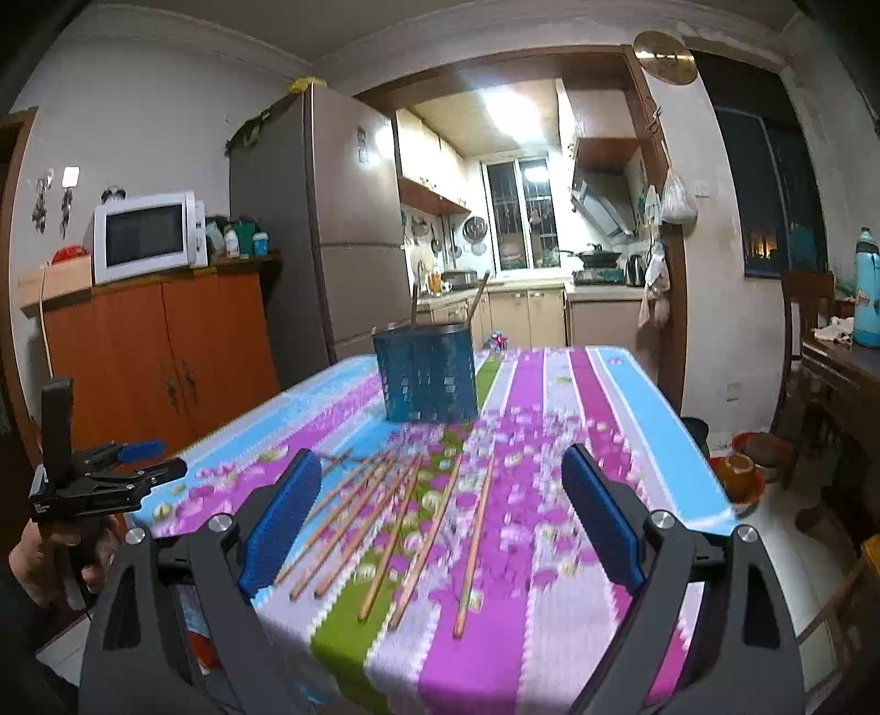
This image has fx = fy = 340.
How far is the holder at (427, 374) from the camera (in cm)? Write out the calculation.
Physical size ≈ 13.9 cm
Edges: (380, 376), (475, 370)
Size in the image = √((475 - 380)² + (376 - 370)²) = 95 px
Depth = focal length · physical size / size in the image = 340 · 13.9 / 95 = 49.7 cm
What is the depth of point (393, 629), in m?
0.175
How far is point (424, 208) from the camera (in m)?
3.087
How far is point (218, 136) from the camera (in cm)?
107.9
